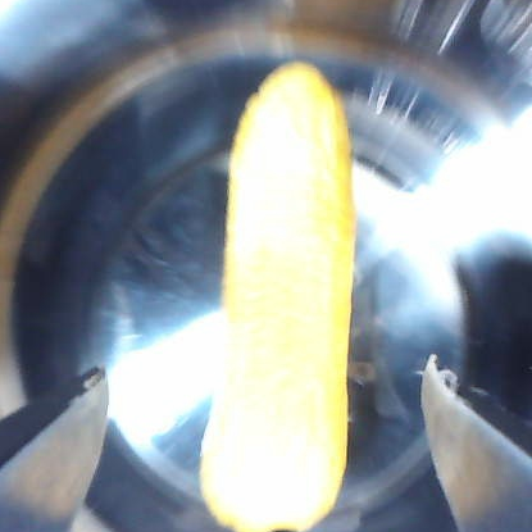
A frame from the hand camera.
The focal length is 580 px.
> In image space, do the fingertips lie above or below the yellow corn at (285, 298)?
below
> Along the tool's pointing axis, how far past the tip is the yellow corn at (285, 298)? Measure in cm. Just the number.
3.9
